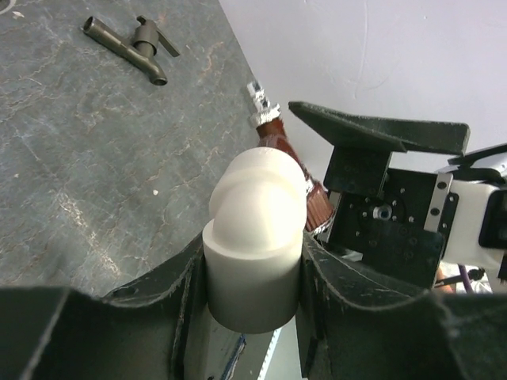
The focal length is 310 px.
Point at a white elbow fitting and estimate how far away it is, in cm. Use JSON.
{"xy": [252, 237], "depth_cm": 9.2}
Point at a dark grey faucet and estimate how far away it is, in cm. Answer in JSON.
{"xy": [139, 53], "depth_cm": 37.1}
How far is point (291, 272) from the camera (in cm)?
10.0
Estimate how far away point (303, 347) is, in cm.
10.0
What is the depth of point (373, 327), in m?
0.05
